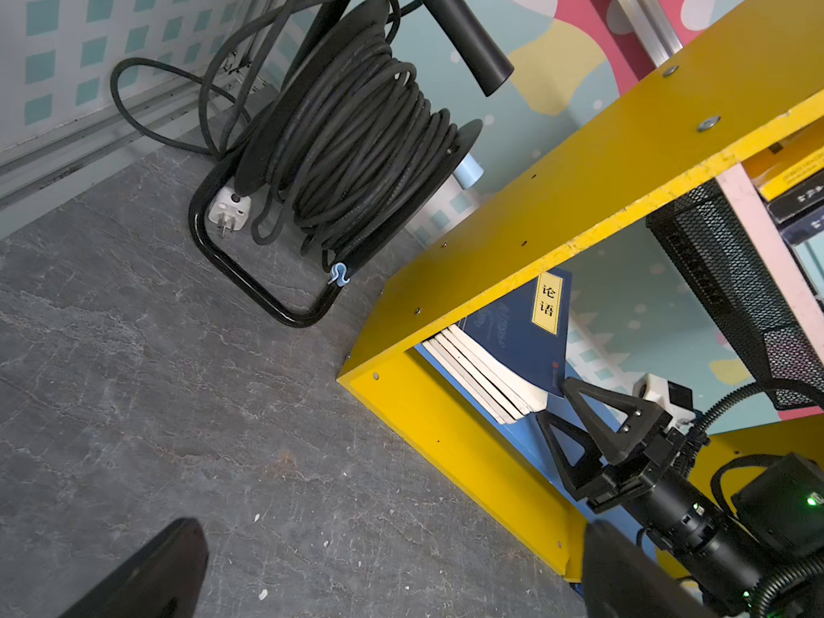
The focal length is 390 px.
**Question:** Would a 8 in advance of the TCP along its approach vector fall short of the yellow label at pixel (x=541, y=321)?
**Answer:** yep

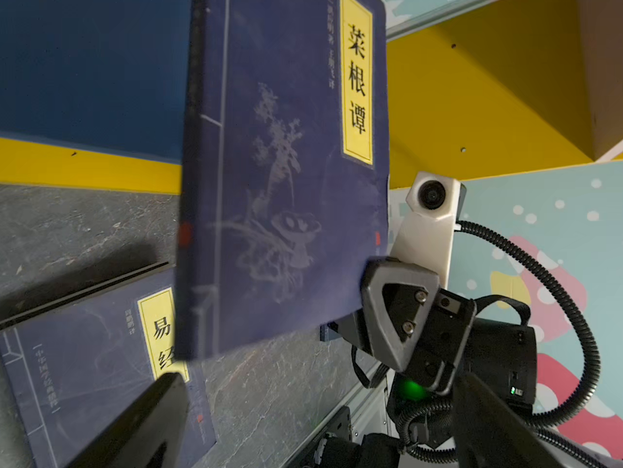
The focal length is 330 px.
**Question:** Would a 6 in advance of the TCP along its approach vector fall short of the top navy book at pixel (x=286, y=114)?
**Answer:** nope

